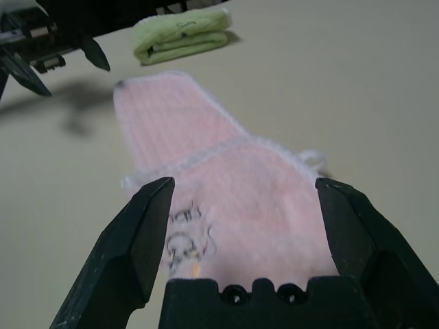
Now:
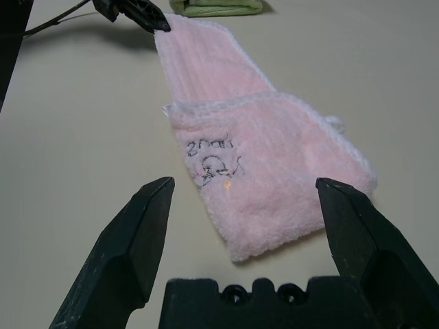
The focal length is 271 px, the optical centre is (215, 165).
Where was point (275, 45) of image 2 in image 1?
[240, 77]
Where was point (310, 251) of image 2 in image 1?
out of view
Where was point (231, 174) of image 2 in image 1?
[201, 254]
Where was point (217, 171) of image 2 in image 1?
[185, 253]
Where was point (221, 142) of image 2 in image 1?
[187, 212]
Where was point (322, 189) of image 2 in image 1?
on the gripper
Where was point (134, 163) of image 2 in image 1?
hidden
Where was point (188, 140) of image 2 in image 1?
hidden
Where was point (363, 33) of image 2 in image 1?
[330, 42]
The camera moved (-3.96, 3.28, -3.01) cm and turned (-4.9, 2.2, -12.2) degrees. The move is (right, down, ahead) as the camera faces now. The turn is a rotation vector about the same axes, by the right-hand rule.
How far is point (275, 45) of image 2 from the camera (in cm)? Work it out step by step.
Same point in image 1: (240, 77)
Lens distortion: small
Without the rotation = (240, 77) rotated by (4.9, -2.2, 12.2) degrees = (251, 58)
Shift in x = 251 - 275 = -24 px
Pixels from centre = 251 - 215 = 36 px
Depth = (focal length · move right - pixels from centre · move ahead) / shift = (271 · (-3.96) - 36 · (-3.01)) / (-24) = (-1073.16 - (-108.36)) / (-24) = -964.8 / (-24) = 40.2 cm
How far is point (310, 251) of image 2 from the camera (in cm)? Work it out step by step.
Same point in image 1: out of view, so can't triangulate
Estimated depth ≈ 19.0 cm
